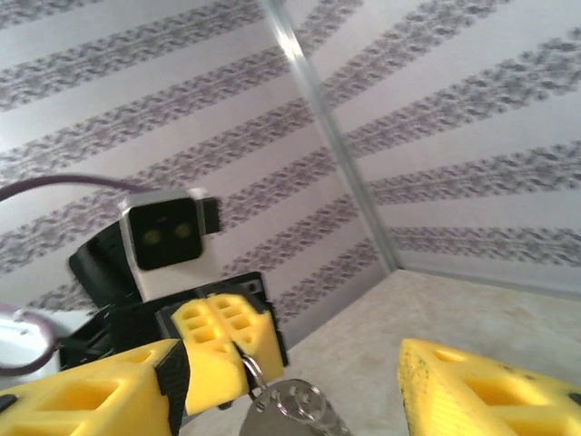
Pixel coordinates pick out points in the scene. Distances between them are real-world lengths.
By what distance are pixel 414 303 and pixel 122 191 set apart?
0.654 metres

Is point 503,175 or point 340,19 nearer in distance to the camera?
point 503,175

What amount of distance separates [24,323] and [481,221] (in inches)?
27.66

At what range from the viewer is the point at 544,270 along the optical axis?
0.604 metres

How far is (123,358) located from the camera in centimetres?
7.9

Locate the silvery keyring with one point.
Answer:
(295, 411)

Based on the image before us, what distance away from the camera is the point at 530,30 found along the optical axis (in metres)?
0.454

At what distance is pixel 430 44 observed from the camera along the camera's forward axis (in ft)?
1.908

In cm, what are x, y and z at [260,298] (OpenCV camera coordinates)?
(-2.1, 5.3, 24.8)

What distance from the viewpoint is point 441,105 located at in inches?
24.49

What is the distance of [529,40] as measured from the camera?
46.1 cm

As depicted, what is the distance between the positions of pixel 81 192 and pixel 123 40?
0.330 meters

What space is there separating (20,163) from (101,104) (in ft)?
0.623

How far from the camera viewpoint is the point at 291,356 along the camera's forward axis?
786 mm

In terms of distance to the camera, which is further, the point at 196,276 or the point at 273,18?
the point at 273,18

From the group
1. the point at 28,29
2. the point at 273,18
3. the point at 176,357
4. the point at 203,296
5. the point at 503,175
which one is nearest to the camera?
the point at 176,357

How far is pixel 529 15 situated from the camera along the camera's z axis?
0.447m

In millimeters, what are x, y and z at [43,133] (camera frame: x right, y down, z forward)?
(-482, -171, 687)
